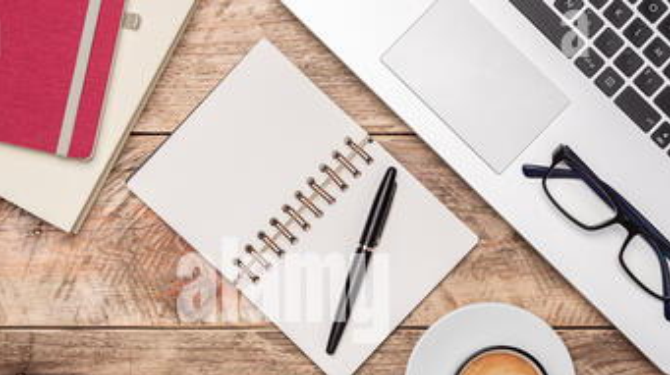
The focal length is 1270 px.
* **straight-line distance the eyeglasses located at 619,211 to the white saucer located at 452,358:** 154 mm
* **spatial distance the eyeglass frame located at 623,220 to the black pen located at 364,258:** 181 mm
* **Euclidean distance the spiral wire binding located at 303,209 to the surface at 146,324:** 143 mm
* **the surface at 655,264–the surface at 329,356 distance:** 236 mm
* **camera depth of the black pen located at 364,258:** 905 mm
